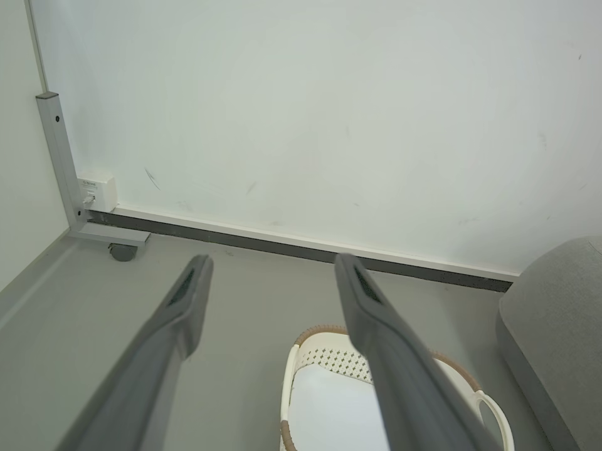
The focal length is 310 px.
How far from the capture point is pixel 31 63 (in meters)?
0.506

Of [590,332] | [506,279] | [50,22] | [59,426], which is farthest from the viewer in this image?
[506,279]

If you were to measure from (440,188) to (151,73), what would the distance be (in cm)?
73.1

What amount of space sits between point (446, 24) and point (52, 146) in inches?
32.30

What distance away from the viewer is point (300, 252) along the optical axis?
2.940ft

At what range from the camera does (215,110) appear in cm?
69.4

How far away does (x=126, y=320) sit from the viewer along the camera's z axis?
0.603 m

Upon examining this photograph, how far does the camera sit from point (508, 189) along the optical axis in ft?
2.616

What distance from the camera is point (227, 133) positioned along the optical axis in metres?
0.722

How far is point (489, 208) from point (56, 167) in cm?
103.2

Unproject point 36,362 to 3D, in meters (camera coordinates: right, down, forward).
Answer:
(-0.481, 0.251, 0.485)

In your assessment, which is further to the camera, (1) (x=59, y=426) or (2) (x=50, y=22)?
(2) (x=50, y=22)

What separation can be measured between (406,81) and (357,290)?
0.690 m

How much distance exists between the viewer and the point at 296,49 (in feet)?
2.081

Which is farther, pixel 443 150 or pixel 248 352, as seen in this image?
pixel 443 150

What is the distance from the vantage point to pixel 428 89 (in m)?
0.677

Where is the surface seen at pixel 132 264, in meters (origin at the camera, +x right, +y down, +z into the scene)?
(-0.433, 0.099, 0.742)

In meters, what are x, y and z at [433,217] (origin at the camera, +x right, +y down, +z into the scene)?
(0.345, -0.020, 0.841)

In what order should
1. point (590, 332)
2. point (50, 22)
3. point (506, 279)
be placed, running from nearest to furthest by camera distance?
point (590, 332)
point (50, 22)
point (506, 279)

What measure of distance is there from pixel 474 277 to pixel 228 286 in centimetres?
71.4

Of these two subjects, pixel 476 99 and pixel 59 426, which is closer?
pixel 59 426

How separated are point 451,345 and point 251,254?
1.813ft

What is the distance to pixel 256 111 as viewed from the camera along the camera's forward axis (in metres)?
0.697
